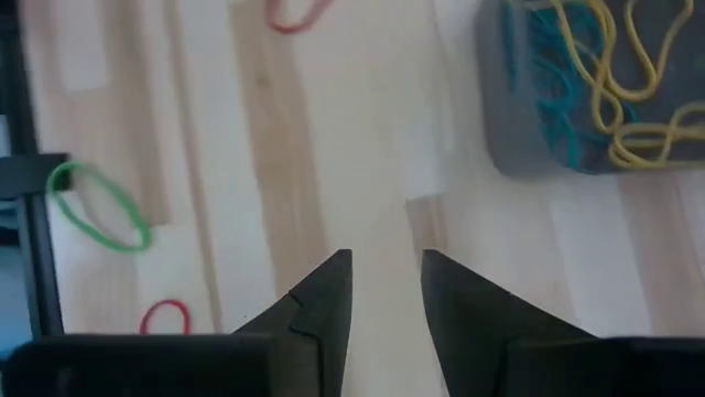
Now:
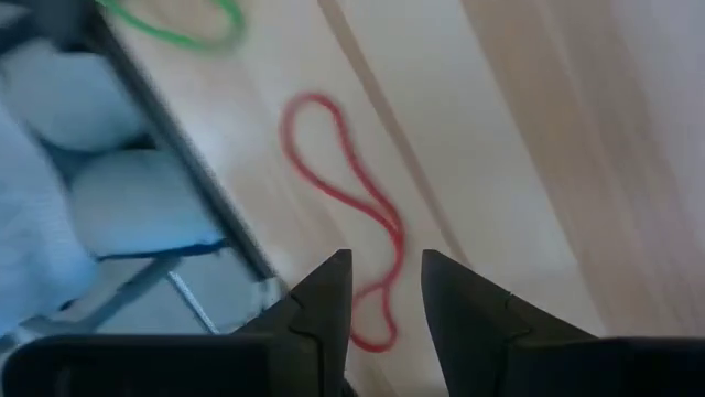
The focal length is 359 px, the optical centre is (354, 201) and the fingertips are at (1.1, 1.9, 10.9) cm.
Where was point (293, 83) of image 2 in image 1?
[164, 289]
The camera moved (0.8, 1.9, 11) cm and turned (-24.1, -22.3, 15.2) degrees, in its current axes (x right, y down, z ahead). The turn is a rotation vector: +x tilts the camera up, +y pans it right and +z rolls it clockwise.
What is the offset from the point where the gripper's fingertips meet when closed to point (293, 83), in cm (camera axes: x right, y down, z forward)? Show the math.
In image 1: (164, 289)
Lens distortion: small
Corrected for the turn = (164, 289) rotated by (24.1, 22.3, -15.2) degrees = (328, 158)
Shift in y = 158 - 83 = 75 px
Pixels from centre = 158 - 201 = -43 px
Depth = (focal length * move down - pixels from centre * move ahead) / shift = (359 * 1.9 - (-43) * 11) / 75 = (682.1 - (-473)) / 75 = 1155.1 / 75 = 15.4 cm
Right of the camera = (x - centre x) * depth / focal length = (293 - 354) * 15.4 / 359 = -2.6 cm
Down from the camera = (y - centre y) * depth / focal length = (83 - 201) * 15.4 / 359 = -5.1 cm
Offset = (right, down, depth) - fingertips = (-2.6, -5.1, 15.4) - (1.1, 1.9, 10.9) = (-3.7, -7.0, 4.5) cm
Between the fingers? no
